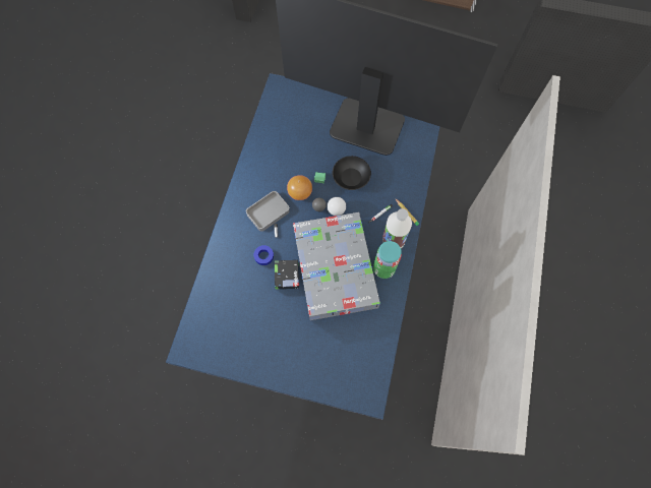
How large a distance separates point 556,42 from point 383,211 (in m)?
1.324

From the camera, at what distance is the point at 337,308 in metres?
1.358

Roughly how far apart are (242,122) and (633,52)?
178.9 cm

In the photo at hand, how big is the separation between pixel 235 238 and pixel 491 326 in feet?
2.667

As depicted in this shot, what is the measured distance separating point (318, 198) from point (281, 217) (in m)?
0.128

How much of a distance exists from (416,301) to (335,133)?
2.883ft

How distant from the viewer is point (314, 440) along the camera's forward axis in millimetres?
1930

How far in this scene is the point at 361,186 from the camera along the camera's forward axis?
60.17 inches

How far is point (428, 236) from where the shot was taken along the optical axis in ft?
7.359

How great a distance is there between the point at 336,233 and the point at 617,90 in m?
1.767

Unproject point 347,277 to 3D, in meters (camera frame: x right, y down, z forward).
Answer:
(0.062, 0.093, 1.391)

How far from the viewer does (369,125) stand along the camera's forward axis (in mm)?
1574

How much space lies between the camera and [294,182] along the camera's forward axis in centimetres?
148.4

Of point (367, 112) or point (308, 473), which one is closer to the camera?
point (367, 112)

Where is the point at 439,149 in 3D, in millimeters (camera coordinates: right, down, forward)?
(560, -460, 2409)

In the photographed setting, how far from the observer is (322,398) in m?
1.324

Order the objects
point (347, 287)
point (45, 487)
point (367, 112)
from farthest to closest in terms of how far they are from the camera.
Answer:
point (45, 487)
point (367, 112)
point (347, 287)

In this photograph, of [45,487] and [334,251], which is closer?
[334,251]

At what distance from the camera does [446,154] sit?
240.0 centimetres

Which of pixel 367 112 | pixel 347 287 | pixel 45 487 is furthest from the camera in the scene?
pixel 45 487

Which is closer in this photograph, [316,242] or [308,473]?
[316,242]

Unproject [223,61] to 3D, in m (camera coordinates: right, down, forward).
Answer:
(-0.542, -0.968, 2.609)

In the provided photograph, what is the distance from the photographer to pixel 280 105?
1.670 metres
